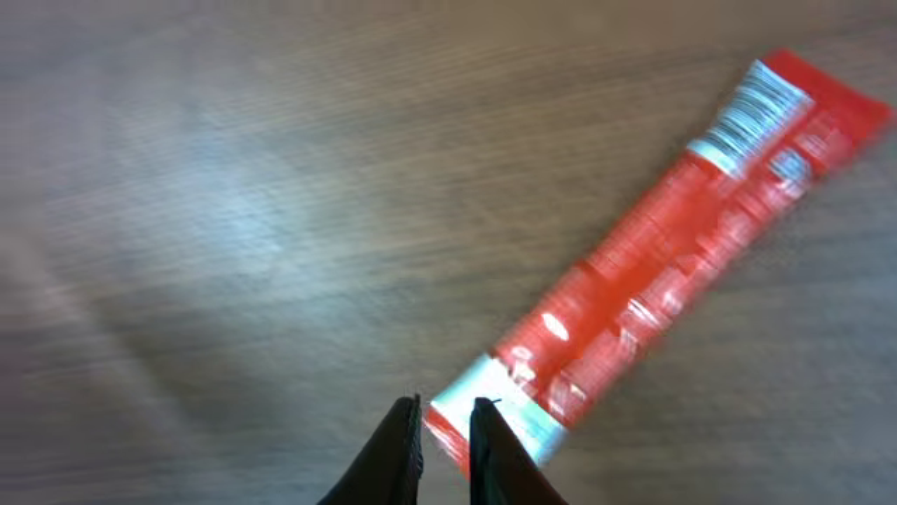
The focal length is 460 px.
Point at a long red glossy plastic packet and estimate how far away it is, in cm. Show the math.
Pixel: (795, 124)
Edges: (451, 457), (834, 80)
Apparent span = √((834 - 451)² + (457 - 80)²) = 537 px
Actual span ≈ 15.9 cm
Distance = focal length · actual span / apparent span = 460 · 15.9 / 537 = 13.6 cm
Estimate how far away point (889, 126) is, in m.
0.128
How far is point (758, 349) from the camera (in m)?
0.132
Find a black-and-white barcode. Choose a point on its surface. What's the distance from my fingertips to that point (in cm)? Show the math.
Where the fingertips would meet: pixel (443, 418), depth ≈ 9.5 cm
Black-and-white barcode: pixel (767, 104), depth ≈ 13.1 cm
Ahead = object depth - fingertip depth = 13.1 - 9.5 = 3.6 cm
Right of the fingertips ≈ 9.4 cm
Down from the fingertips ≈ -7.8 cm
Total distance = √(ahead² + right² + down²) = √(3.6² + 9.4² + (-7.8)²) = 12.7 cm
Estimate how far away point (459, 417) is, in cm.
14.5
